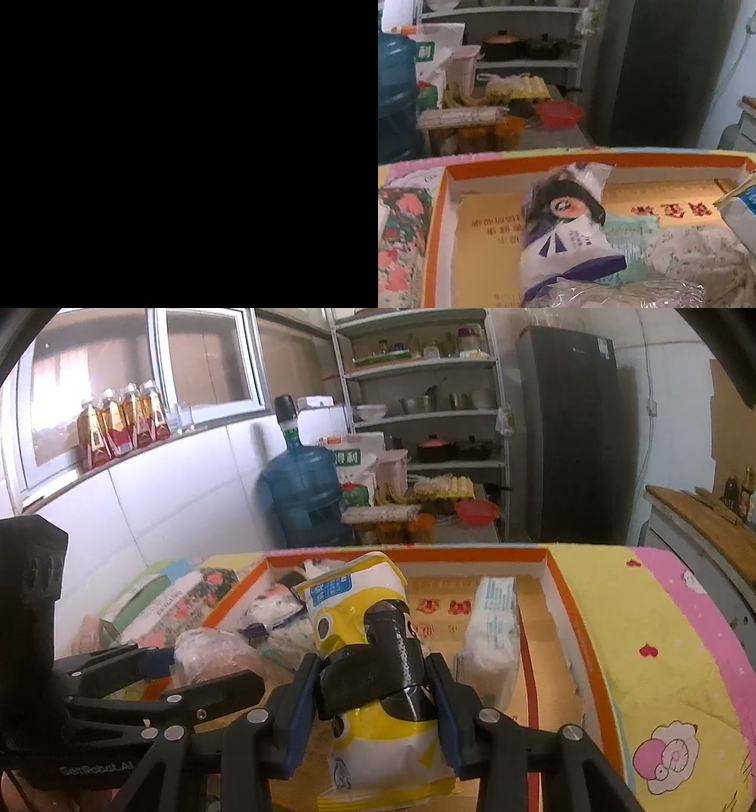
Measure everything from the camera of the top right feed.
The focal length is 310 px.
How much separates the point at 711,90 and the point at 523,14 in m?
1.378

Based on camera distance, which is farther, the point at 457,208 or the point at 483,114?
the point at 483,114

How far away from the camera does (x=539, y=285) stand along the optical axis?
12.9 cm

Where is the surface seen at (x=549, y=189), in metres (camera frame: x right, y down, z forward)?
(-0.011, 0.020, 0.182)

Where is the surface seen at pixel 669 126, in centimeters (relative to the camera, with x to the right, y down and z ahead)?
(68.2, -20.3, 204.6)

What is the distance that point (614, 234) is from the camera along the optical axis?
6.78 inches

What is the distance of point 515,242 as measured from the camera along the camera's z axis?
205mm

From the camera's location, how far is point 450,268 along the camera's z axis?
0.594ft

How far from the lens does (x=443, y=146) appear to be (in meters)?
0.878

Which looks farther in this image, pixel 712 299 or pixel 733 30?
pixel 733 30

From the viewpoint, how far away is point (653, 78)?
183.3cm

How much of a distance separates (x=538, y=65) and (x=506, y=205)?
173.2 cm

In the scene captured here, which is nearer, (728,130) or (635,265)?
(635,265)

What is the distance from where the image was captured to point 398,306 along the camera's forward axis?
103mm

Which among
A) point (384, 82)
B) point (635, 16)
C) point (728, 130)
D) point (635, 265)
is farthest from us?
point (635, 16)

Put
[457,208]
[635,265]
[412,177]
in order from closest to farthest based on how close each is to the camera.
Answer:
[635,265] → [457,208] → [412,177]

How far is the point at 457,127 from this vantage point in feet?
2.855

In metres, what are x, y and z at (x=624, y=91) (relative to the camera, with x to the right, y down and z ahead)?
(0.332, -0.381, 1.838)

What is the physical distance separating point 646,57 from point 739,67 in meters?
0.615

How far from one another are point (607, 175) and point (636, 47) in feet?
5.486

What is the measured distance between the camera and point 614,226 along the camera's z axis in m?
0.180

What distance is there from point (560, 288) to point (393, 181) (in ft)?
0.813

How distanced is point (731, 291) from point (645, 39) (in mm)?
1786
